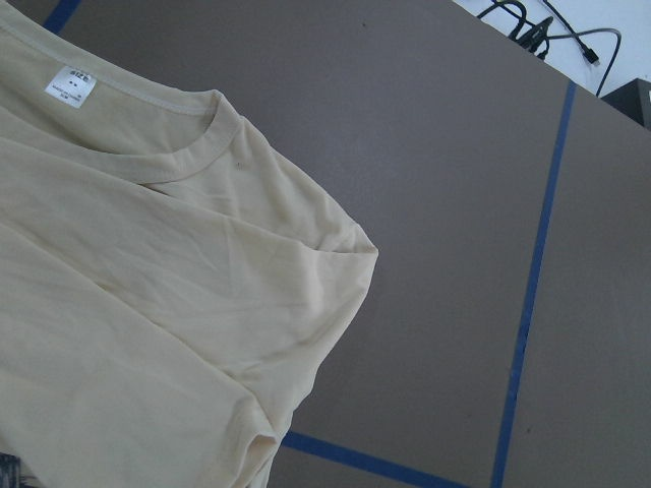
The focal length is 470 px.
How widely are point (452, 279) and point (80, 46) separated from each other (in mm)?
305

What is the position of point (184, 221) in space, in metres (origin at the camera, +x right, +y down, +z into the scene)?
(-0.090, -0.016, 0.302)

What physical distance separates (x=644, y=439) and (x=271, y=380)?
33.5 centimetres

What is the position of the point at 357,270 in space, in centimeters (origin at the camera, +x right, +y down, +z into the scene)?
(2.2, 1.7, 33.7)

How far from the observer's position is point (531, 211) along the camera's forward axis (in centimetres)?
41.3

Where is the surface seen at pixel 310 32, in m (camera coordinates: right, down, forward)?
(-0.012, -0.168, 0.370)

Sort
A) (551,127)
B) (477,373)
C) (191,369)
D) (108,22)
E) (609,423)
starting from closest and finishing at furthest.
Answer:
(191,369)
(108,22)
(477,373)
(609,423)
(551,127)

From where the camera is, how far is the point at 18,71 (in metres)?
0.285

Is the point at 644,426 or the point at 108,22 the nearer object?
the point at 108,22

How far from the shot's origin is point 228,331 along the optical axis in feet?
0.978

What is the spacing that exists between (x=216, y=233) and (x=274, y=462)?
148 mm

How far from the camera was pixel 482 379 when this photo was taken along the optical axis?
358mm

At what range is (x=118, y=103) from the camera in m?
0.304

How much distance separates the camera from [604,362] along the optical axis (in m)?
0.406

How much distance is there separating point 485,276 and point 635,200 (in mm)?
211

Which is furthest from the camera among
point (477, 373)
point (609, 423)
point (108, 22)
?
point (609, 423)

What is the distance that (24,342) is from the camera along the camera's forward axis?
25.3cm

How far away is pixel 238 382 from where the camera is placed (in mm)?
294

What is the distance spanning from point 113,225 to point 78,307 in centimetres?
5.2

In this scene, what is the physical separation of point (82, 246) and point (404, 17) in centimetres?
31.7

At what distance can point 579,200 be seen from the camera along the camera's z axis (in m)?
0.439

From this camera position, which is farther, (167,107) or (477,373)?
(477,373)

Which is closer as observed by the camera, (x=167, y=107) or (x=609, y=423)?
(x=167, y=107)
